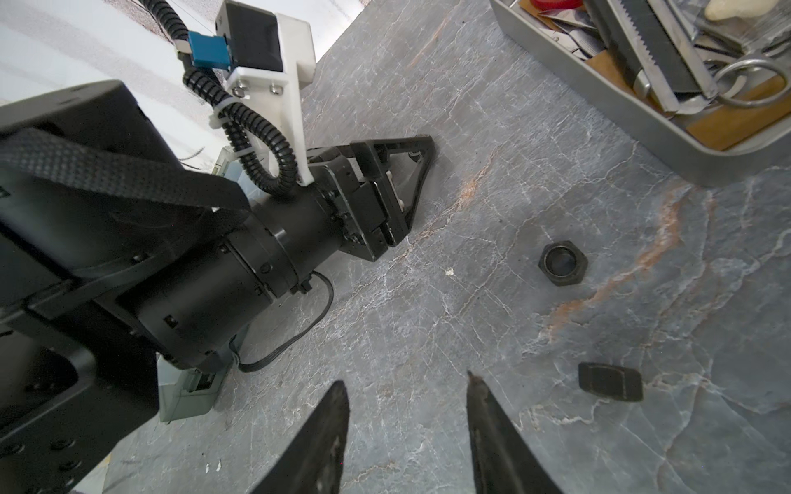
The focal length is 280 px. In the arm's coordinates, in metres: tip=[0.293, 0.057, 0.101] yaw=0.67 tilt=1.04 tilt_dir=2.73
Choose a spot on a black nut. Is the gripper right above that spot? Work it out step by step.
Black nut: pixel (564, 261)
Going straight down, the gripper lands at: (503, 381)
Offset right in the image ~ 0.045 m
Offset up in the image ~ 0.056 m
Image right, in the arm's axes = (cos(yaw), sin(yaw)) = (cos(0.67), sin(0.67)) = (0.784, 0.621)
Image up, in the arm's axes = (-sin(yaw), cos(yaw)) = (-0.621, 0.784)
Move = offset right * image right + offset up * image up = 0.045 * (0.784, 0.621) + 0.056 * (-0.621, 0.784) = (0.001, 0.072) m
New position = tip + move = (0.293, 0.057) + (0.001, 0.072) = (0.294, 0.129) m
Length of the move = sqrt(0.001**2 + 0.072**2) = 0.072 m
Lined up (within 0.02 m)? 0.072 >= 0.02, so no
